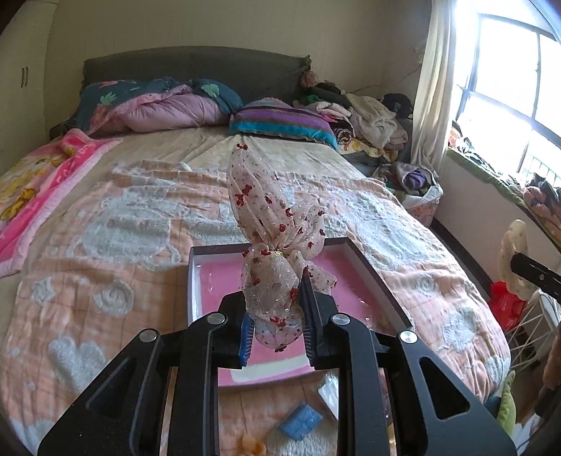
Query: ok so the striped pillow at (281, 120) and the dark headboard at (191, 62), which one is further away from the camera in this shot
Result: the dark headboard
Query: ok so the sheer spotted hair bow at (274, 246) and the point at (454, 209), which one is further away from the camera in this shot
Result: the point at (454, 209)
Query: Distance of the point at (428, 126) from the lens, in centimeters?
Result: 141.5 cm
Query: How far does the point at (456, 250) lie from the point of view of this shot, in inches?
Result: 54.6 in
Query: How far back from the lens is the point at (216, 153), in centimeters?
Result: 80.3 cm
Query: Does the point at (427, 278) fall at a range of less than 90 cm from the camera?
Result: yes
